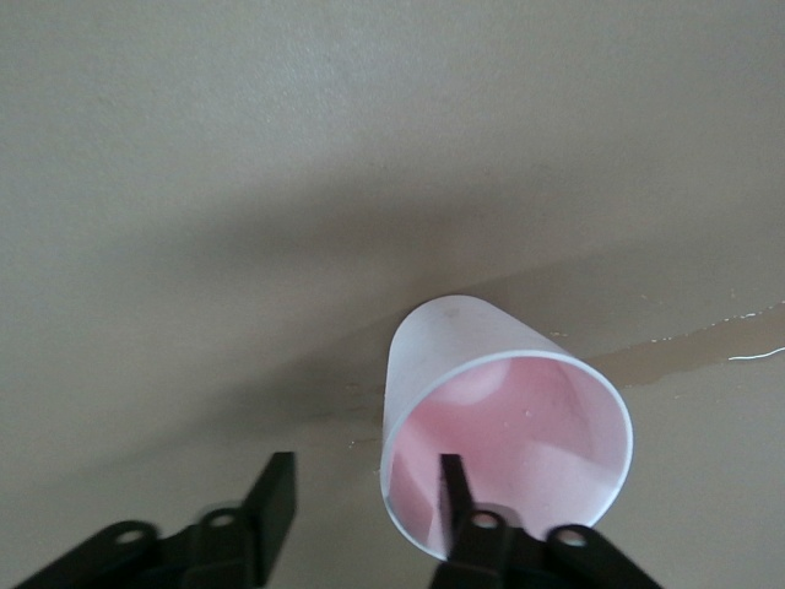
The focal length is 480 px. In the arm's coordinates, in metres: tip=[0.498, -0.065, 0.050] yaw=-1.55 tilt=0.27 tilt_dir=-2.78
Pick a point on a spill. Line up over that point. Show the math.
Spill: at (751, 336)
Going straight down, the gripper lands at: (361, 389)
Error right in the picture ≈ 0.196 m
Error up in the picture ≈ 0.013 m
Picture right, in the arm's axes = (cos(yaw), sin(yaw)) = (cos(-1.55), sin(-1.55)) = (0.021, -1.000)
Picture up, in the arm's axes = (-sin(yaw), cos(yaw)) = (1.000, 0.021)
Move = error right * picture right + error up * picture up = 0.196 * (0.021, -1.000) + 0.013 * (1.000, 0.021) = (0.017, -0.196) m
Target = tip + move = (0.498, -0.065) + (0.017, -0.196) = (0.515, -0.261) m
Length of the move = sqrt(0.017^2 + (-0.196)^2) = 0.197 m
Lined up already (within 0.02 m)? 0.197 >= 0.02, so no
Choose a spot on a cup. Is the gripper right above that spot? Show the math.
Cup: at (481, 389)
Going straight down, the gripper lands at: (361, 389)
Error right in the picture ≈ 0.056 m
Error up in the picture ≈ -0.001 m
Picture right, in the arm's axes = (cos(yaw), sin(yaw)) = (cos(-1.55), sin(-1.55)) = (0.021, -1.000)
Picture up, in the arm's axes = (-sin(yaw), cos(yaw)) = (1.000, 0.021)
Move = error right * picture right + error up * picture up = 0.056 * (0.021, -1.000) + (-0.001) * (1.000, 0.021) = (0.000, -0.056) m
Target = tip + move = (0.498, -0.065) + (0.000, -0.056) = (0.498, -0.121) m
Length of the move = sqrt(0.000^2 + (-0.056)^2) = 0.056 m
Lined up (within 0.02 m)? 0.056 >= 0.02, so no
